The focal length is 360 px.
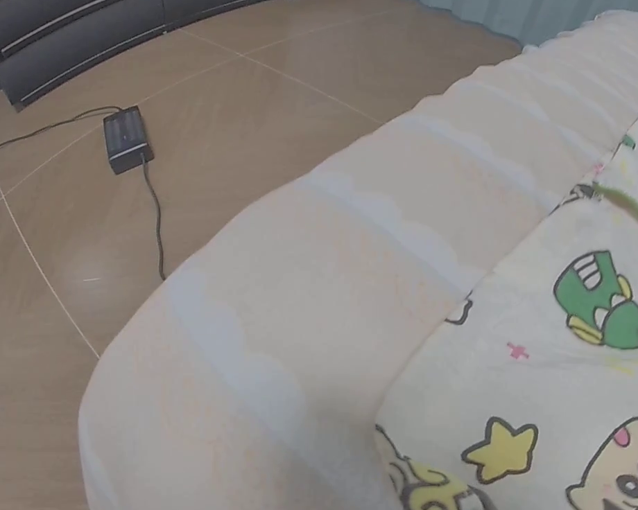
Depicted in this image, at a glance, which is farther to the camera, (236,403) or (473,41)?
(473,41)

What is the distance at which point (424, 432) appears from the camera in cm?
8.9

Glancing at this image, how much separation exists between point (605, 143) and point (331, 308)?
226 millimetres

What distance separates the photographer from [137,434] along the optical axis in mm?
105

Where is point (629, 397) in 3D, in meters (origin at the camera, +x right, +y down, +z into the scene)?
(0.101, 0.047, 0.083)

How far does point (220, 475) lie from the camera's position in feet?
0.30

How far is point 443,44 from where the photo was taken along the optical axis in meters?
1.31

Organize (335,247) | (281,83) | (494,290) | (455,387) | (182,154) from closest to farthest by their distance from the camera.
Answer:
(455,387) → (494,290) → (335,247) → (182,154) → (281,83)

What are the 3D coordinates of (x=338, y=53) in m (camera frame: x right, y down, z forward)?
(0.031, -0.687, 1.192)

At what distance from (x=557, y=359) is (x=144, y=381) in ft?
0.45

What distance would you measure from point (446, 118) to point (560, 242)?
11.2cm

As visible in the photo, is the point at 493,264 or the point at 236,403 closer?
the point at 236,403

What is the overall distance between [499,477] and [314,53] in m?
1.33

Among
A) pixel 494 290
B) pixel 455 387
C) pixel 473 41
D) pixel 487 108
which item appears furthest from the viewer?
pixel 473 41

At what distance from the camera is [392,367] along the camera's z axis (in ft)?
0.34

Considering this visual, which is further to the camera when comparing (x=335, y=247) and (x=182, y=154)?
(x=182, y=154)

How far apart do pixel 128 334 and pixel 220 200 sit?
0.67 m

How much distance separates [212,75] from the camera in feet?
3.63

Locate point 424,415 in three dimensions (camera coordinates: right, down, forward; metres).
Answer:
(0.028, 0.045, 0.092)

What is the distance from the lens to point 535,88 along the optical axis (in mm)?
237

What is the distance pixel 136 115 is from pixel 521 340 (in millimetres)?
1062

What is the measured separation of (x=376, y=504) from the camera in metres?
0.08

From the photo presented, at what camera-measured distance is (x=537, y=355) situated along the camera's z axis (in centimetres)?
9.9
